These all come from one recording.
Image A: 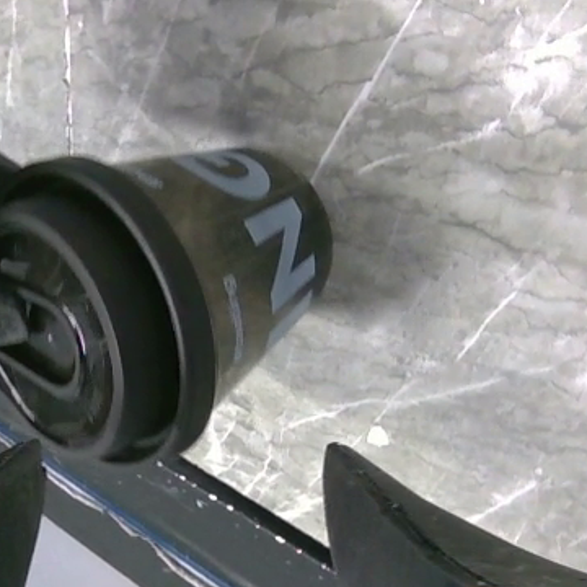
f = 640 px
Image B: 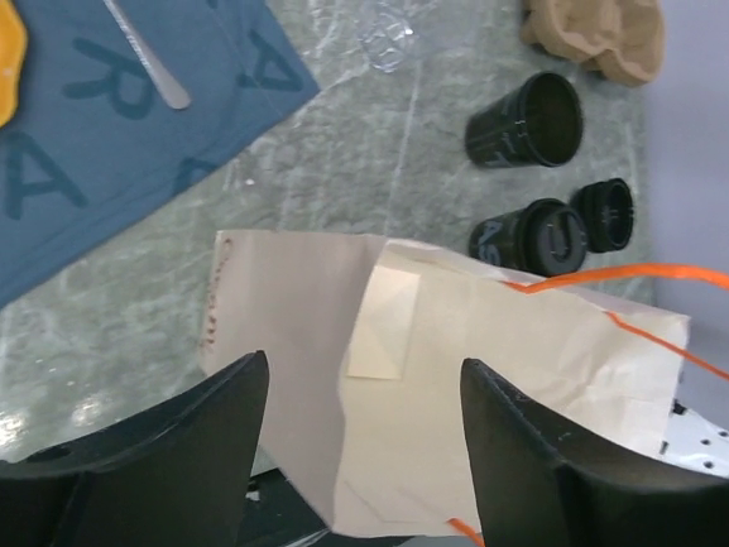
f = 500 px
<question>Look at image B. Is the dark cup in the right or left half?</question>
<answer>right</answer>
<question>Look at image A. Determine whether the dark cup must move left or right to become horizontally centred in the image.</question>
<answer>right</answer>
